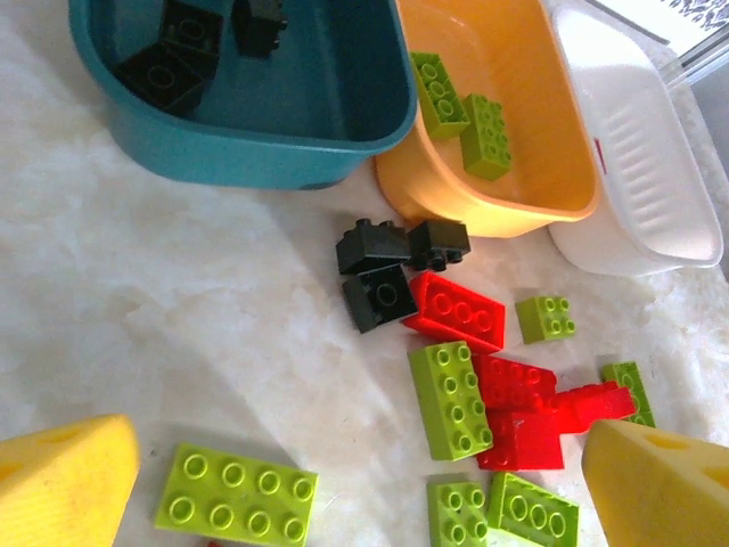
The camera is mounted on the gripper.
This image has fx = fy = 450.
What's the distance to the teal tub @ <252, 149> from the camera position in centimeters? Answer: From the viewpoint of this photo, the teal tub @ <252, 149> is 19.8 cm away.
What's the distance to the spot at pixel <48, 195> from the camera position in centimeters? Answer: From the viewpoint of this photo, the spot at pixel <48, 195> is 20.8 cm away.
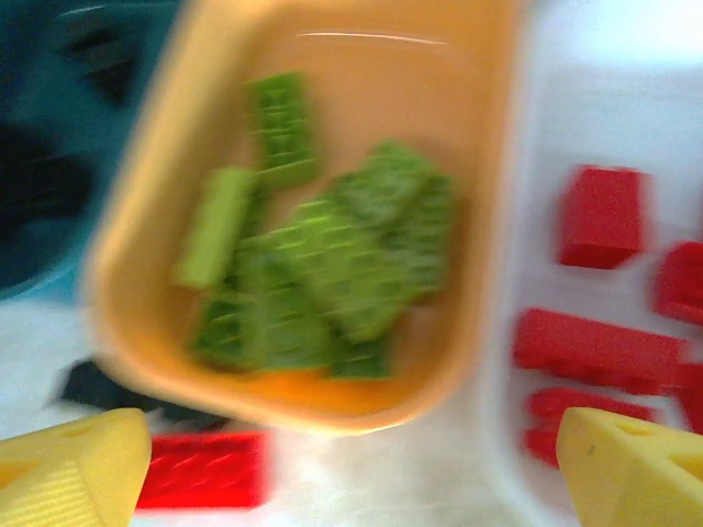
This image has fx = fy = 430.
What's the distance to the white tub @ <615, 99> from the camera position in centimeters? Answer: From the viewpoint of this photo, the white tub @ <615, 99> is 24.1 cm away.
What's the distance to the orange-yellow tub @ <143, 176> from the camera position in centimeters? Answer: From the viewpoint of this photo, the orange-yellow tub @ <143, 176> is 19.8 cm away.
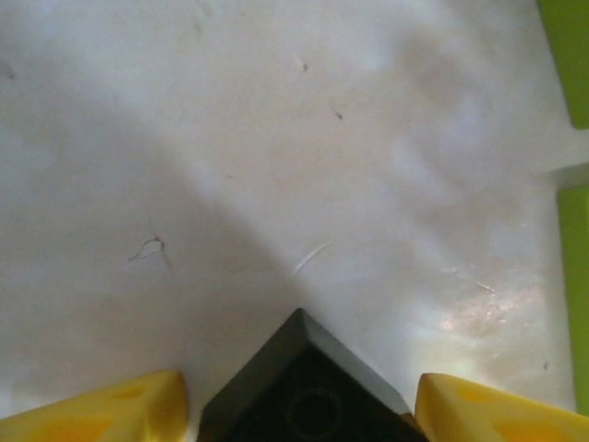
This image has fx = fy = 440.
What's the distance to the spot at pixel <262, 136> from the camera position in centimeters? Answer: From the viewpoint of this photo, the spot at pixel <262, 136> is 8.8 cm away.
What's the distance to the small black lego @ <306, 420> from the camera position in centimeters? Answer: From the viewpoint of this photo, the small black lego @ <306, 420> is 6.9 cm away.
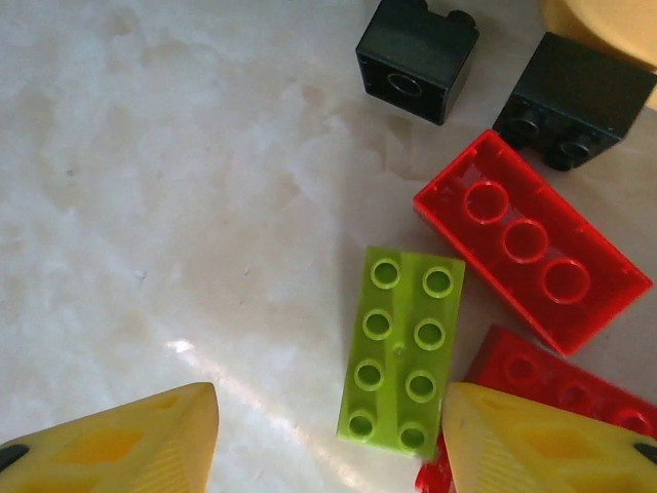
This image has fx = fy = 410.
What's the distance to the lime green brick @ <400, 354> from the camera position in centimeters? Answer: From the viewpoint of this photo, the lime green brick @ <400, 354> is 12.6 cm away.
What's the distance to the red brick @ <529, 247> from the camera position in centimeters? Answer: From the viewpoint of this photo, the red brick @ <529, 247> is 11.9 cm away.
